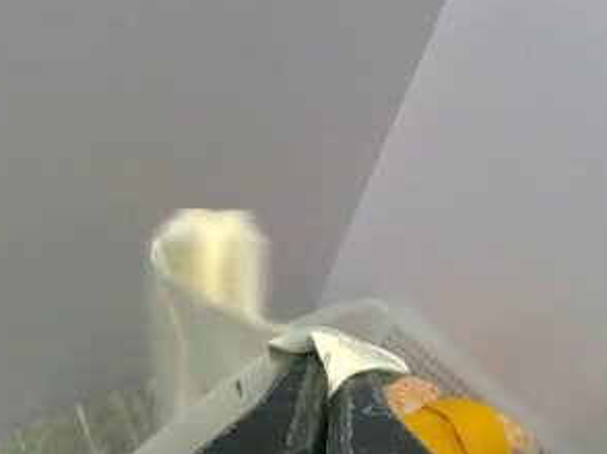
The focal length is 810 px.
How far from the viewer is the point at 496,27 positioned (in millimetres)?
846

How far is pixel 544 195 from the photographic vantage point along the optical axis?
84.1 cm

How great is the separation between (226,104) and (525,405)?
1.571 ft

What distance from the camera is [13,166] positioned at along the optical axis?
2.047ft

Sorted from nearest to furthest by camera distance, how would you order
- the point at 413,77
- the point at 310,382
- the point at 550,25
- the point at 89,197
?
the point at 310,382, the point at 89,197, the point at 550,25, the point at 413,77

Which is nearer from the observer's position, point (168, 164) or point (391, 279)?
point (168, 164)

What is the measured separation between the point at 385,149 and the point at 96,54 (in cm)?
44.2

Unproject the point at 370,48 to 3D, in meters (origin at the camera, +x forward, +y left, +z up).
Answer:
(0.837, -0.070, 0.183)

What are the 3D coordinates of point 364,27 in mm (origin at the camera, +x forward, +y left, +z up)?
(810, -61, 198)

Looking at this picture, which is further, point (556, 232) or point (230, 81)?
point (556, 232)

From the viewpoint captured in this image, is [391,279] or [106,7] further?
[391,279]

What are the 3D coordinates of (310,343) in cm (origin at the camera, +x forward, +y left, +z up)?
(14.0, -0.1, -2.0)

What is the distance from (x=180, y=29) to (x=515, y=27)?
0.365 m

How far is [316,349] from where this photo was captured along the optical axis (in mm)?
136

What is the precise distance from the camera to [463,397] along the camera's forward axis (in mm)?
932

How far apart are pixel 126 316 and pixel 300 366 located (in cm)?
72.7

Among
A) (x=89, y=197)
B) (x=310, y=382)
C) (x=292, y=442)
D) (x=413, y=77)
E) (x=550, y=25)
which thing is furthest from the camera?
(x=413, y=77)

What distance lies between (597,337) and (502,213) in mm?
168

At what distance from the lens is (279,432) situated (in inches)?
3.87

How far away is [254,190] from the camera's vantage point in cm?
84.8

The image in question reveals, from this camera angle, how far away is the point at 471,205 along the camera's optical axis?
906mm

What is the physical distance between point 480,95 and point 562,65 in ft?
0.332

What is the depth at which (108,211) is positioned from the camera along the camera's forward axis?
2.367 feet
